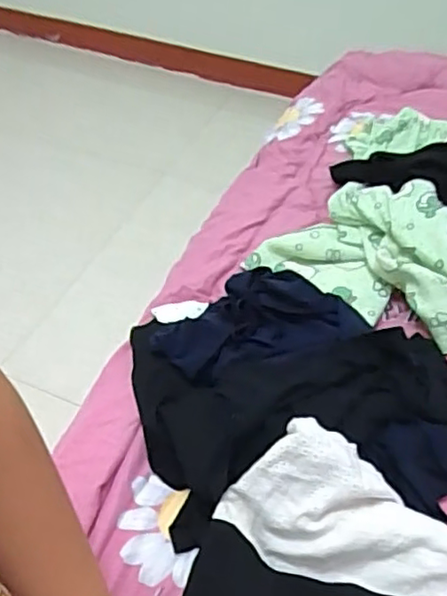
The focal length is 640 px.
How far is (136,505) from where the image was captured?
74.1cm

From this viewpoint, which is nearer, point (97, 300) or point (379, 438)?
point (379, 438)

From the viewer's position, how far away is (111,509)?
73.2 centimetres

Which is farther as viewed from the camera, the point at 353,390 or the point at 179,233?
the point at 179,233

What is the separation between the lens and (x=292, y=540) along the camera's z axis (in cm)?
63.1

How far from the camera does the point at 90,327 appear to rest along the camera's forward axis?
1691 millimetres

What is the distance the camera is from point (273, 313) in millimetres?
807

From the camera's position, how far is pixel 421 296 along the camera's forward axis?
85.8cm

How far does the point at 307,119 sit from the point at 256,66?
925 millimetres

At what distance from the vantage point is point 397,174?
988 mm

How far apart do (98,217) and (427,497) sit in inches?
57.55

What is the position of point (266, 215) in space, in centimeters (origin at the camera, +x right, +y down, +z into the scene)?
(6.7, -12.5, 102.8)

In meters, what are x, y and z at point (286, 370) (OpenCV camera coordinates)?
(0.074, 0.087, 0.745)

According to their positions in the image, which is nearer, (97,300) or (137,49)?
(97,300)

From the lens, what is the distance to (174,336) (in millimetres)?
845

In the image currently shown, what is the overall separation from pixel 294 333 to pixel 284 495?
0.737 feet

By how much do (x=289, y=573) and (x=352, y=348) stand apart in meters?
0.271

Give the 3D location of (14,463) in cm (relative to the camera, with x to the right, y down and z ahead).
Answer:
(-12.7, 10.1, 37.9)

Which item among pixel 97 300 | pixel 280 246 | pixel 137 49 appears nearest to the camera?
pixel 280 246

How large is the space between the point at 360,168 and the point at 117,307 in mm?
867

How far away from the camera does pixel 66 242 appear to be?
1921 mm

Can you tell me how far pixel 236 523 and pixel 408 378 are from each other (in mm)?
268

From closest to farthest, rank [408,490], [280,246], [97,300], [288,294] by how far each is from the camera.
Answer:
[408,490] → [288,294] → [280,246] → [97,300]
